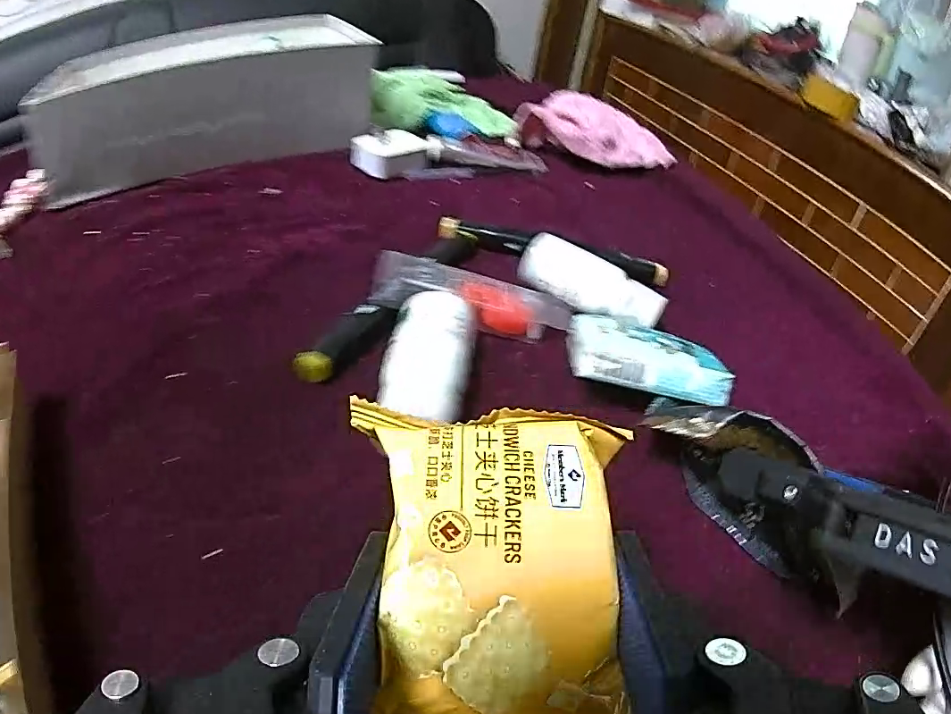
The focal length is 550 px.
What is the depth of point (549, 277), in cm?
30.1
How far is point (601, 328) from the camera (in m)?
0.27
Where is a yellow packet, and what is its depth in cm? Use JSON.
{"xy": [496, 585], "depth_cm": 9.4}
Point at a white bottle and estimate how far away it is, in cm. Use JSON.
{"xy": [556, 266], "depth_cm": 30.0}
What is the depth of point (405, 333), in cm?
24.0
